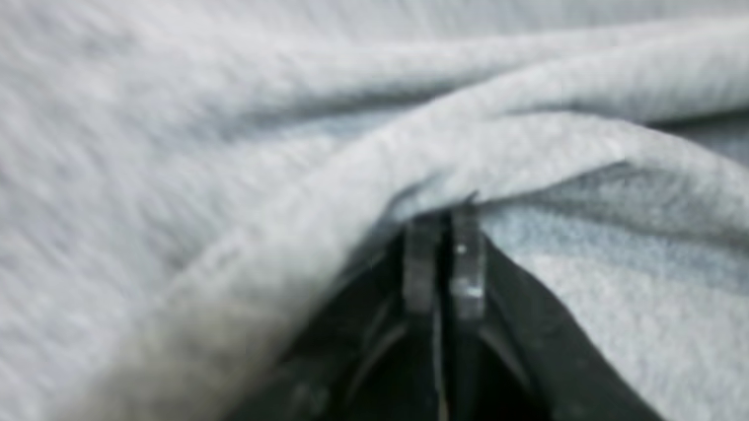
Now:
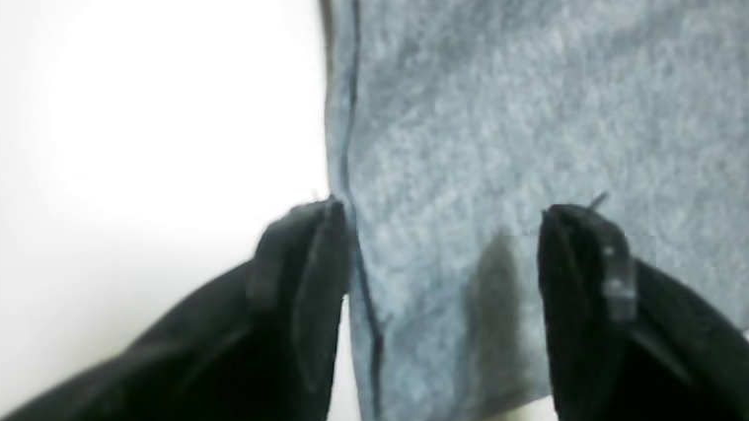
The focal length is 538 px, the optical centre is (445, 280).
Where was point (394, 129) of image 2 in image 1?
out of view
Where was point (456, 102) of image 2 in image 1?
hidden
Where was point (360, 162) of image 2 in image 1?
out of view
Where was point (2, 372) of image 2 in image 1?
out of view
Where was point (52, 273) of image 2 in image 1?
out of view
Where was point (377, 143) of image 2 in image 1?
out of view
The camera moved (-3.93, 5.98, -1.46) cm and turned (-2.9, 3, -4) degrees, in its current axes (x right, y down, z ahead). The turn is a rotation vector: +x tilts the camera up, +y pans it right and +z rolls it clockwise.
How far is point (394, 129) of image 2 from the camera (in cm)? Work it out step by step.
Same point in image 1: out of view, so can't triangulate
Depth by eye ~ 11.9 cm
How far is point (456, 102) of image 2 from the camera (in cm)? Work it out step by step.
Same point in image 1: hidden, so can't triangulate
Depth by eye ~ 12.3 cm
